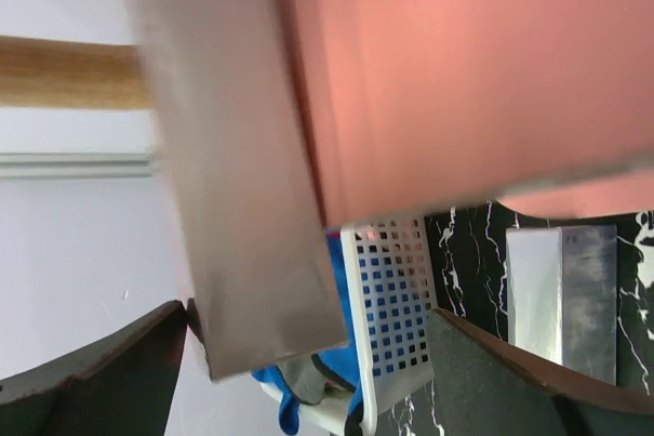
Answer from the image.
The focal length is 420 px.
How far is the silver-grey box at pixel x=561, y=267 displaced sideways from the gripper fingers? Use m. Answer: For the silver-grey box at pixel x=561, y=267: 0.132 m right.
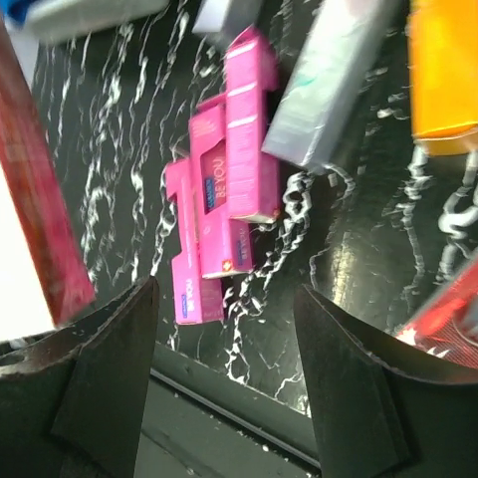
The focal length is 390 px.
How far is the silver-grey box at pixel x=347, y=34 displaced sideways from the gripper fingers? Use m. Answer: For the silver-grey box at pixel x=347, y=34: 0.094 m right.
